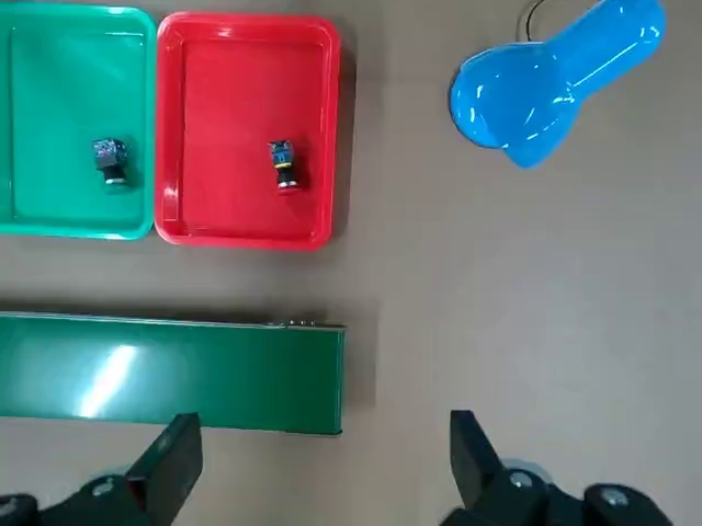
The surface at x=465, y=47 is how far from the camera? 24.5 in or so.
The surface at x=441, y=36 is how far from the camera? 24.4 in or so.
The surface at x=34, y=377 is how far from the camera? 23.9 in or so.
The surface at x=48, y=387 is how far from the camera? 23.9 in or so.
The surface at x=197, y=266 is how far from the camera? 26.0 in or so.
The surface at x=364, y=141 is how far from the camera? 25.1 in or so.
